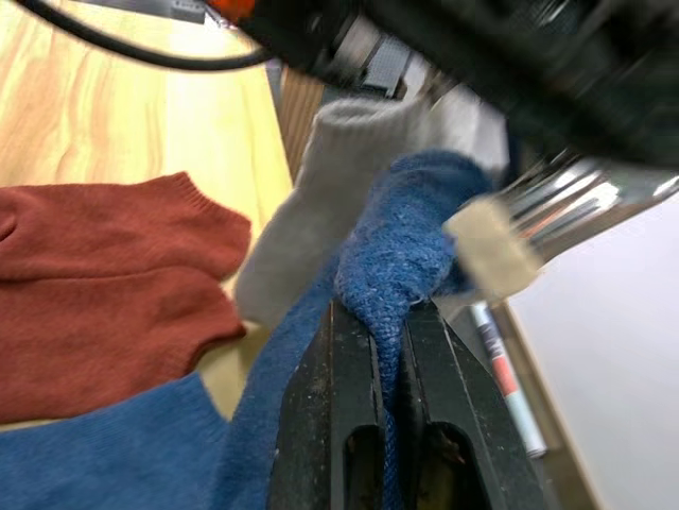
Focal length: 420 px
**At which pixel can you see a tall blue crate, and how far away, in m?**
I can't find the tall blue crate in this picture.

**The blue sock located at (408,260) is how far from the camera? Reply in plain English.**
Its depth is about 0.079 m.

